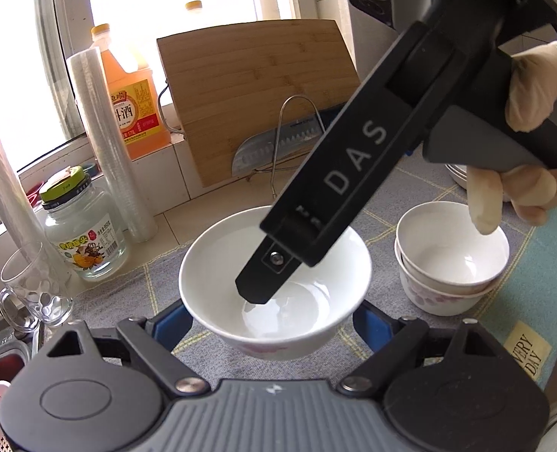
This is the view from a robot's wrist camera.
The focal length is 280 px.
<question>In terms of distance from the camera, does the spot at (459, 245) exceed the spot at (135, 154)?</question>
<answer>No.</answer>
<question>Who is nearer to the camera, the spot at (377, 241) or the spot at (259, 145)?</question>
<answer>The spot at (377, 241).</answer>
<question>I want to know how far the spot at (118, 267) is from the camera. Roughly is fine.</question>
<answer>358 mm.</answer>
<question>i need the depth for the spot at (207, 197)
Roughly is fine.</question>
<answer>488 mm.</answer>
